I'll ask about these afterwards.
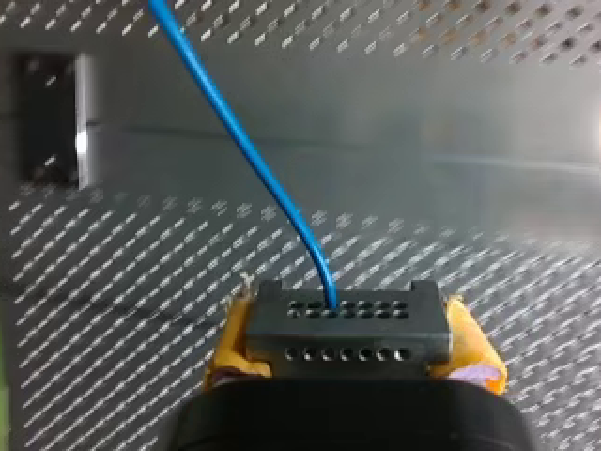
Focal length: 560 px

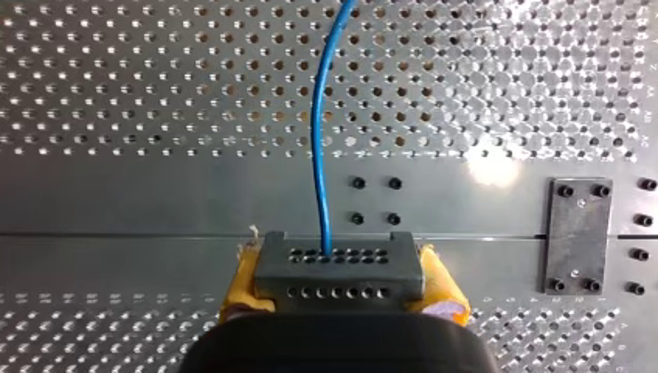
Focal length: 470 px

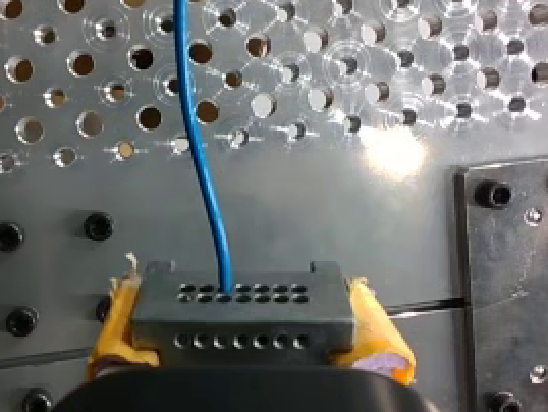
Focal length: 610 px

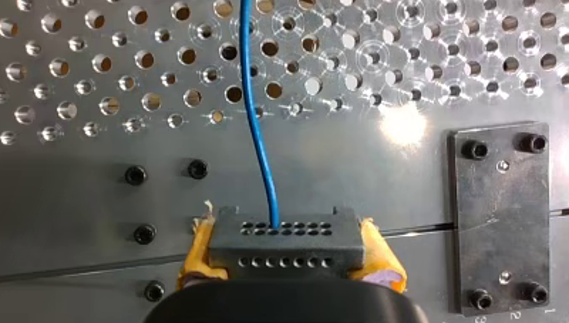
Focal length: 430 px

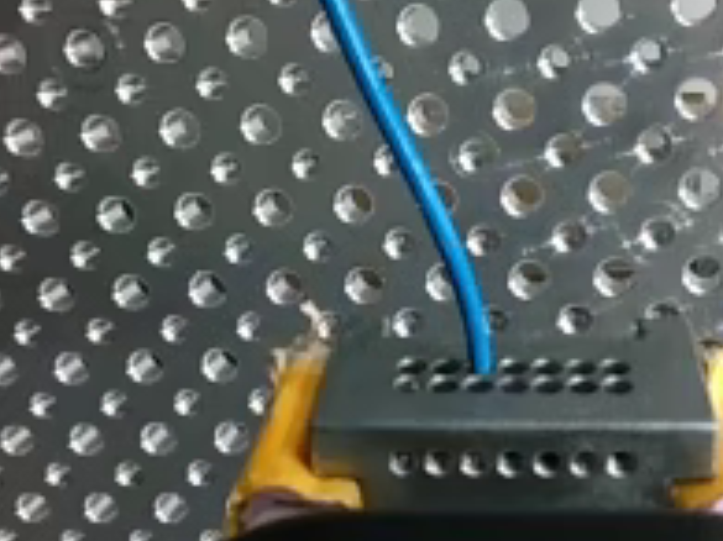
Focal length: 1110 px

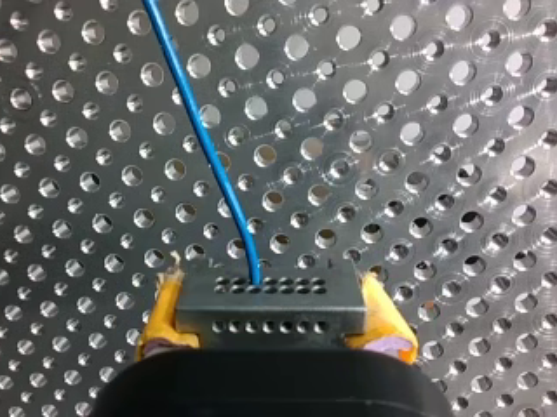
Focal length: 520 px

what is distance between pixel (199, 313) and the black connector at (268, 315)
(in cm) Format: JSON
{"answer_cm": 1.5}
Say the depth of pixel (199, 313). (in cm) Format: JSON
{"answer_cm": 11.5}
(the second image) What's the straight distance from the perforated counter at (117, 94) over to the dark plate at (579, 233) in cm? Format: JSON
{"answer_cm": 39.6}
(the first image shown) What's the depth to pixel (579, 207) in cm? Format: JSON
{"answer_cm": 40.0}
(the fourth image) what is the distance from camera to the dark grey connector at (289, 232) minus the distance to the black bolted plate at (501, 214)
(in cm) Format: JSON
{"answer_cm": -10.5}
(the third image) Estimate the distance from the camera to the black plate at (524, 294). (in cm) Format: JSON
{"answer_cm": 23.2}
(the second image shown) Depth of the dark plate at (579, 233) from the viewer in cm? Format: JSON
{"answer_cm": 39.2}
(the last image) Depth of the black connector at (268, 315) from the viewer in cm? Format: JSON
{"answer_cm": 11.5}
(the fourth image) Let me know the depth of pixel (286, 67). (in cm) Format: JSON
{"answer_cm": 21.2}
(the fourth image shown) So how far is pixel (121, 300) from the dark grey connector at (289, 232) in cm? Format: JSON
{"answer_cm": 14.2}
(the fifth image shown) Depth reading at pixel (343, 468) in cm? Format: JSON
{"answer_cm": 11.8}
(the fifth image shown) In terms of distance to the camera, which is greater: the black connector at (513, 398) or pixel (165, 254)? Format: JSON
{"answer": "pixel (165, 254)"}
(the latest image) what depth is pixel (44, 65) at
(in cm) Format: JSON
{"answer_cm": 21.8}
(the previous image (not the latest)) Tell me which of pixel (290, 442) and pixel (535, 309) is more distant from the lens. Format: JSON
{"answer": "pixel (535, 309)"}
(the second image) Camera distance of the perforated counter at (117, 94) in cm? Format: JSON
{"answer_cm": 37.5}
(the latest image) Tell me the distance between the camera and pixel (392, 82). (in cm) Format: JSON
{"answer_cm": 20.7}
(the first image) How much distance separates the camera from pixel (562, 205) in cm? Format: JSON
{"answer_cm": 40.2}
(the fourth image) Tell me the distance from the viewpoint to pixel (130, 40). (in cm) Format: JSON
{"answer_cm": 20.5}
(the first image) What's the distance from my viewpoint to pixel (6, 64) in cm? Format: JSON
{"answer_cm": 45.1}
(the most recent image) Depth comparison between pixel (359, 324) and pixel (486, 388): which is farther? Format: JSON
{"answer": "pixel (486, 388)"}
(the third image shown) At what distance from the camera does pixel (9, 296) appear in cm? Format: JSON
{"answer_cm": 20.8}
